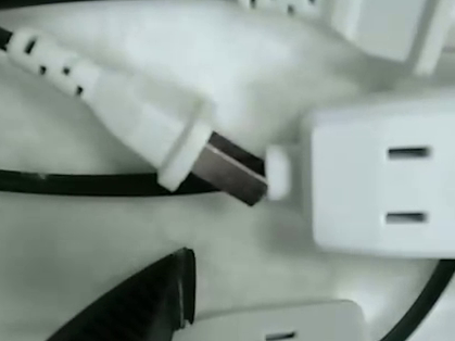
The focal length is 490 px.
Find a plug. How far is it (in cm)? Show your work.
Position in the image: (160, 118)
Endpoints: (72, 51), (256, 201)
Size in the image = √((256 - 72)² + (201 - 51)²) = 237 px
Actual size ≈ 4.5 cm
Distance = focal length × actual size / size in the image = 490 × 4.5 / 237 = 9.3 cm
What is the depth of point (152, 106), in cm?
8.9
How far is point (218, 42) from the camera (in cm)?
10.1
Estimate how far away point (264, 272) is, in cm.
12.1
